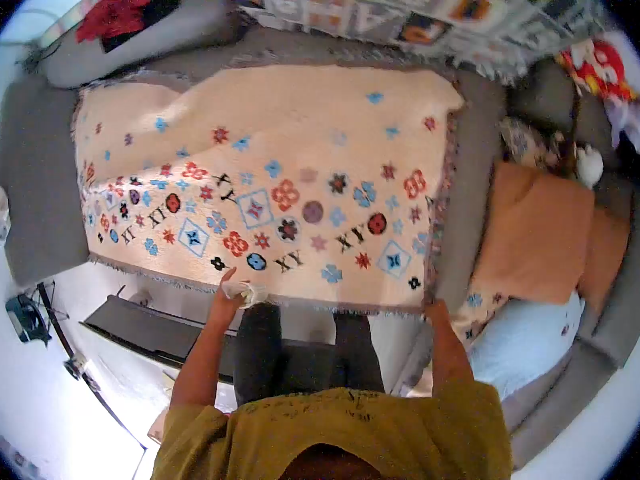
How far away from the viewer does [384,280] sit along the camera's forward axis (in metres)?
0.642

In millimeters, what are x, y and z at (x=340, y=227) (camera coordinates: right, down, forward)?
(48, -29, 578)

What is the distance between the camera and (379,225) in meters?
0.574

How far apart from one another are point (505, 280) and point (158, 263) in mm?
1146

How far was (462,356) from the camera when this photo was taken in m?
0.414

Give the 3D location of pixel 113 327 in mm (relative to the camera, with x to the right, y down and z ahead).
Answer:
(-1189, 510, 983)

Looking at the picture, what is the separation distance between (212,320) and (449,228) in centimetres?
61.4

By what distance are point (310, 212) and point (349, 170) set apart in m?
0.130

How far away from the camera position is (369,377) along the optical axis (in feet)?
1.902

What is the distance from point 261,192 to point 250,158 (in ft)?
0.275

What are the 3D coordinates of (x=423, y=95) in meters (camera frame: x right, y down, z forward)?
(0.247, -0.342, 0.475)

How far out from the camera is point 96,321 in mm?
959

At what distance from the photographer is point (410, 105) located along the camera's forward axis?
19.01 inches

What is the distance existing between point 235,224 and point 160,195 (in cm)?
23.5

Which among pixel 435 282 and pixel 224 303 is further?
pixel 435 282

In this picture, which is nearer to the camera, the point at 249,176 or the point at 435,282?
the point at 249,176

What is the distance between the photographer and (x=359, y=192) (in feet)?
1.791

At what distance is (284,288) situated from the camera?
64.8 cm

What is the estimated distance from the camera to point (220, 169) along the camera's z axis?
0.526 metres

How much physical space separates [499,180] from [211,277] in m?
0.883
